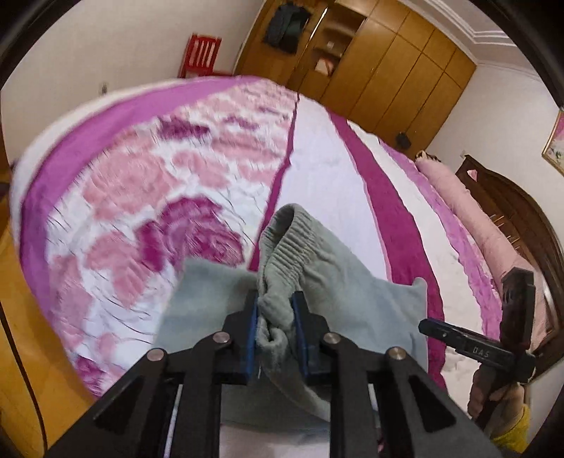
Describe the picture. A wide-angle view shows black gripper jaws over a grey-blue garment on a bed with a floral and striped purple cover, with wooden cupboards behind and a second gripper at the right.
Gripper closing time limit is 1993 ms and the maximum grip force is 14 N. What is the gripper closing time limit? The gripper closing time limit is 1993 ms.
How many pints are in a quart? Two pints
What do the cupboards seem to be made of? They seem to be made of wood or a wood-look material.
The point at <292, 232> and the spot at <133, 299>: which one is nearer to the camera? The point at <292, 232>.
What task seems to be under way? Someone seems to be folding or handling a piece of clothing on a bed using hand-held grippers.
